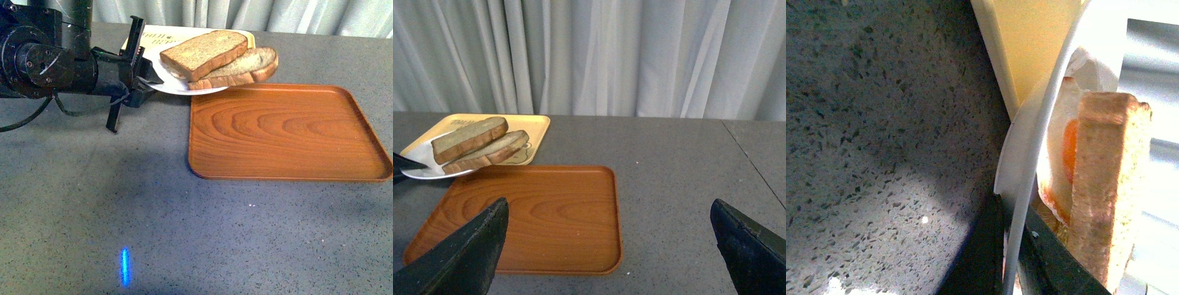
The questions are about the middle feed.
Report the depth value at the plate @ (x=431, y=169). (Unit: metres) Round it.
Approximately 0.46 metres
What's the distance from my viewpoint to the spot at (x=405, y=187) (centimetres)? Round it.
Approximately 46 centimetres
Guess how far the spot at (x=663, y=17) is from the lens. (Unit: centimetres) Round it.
Approximately 53 centimetres
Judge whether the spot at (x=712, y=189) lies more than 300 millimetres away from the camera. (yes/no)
Yes
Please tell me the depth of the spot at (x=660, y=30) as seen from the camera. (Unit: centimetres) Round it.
Approximately 54 centimetres
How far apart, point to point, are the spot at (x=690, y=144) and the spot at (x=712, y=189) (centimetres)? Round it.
Approximately 16 centimetres
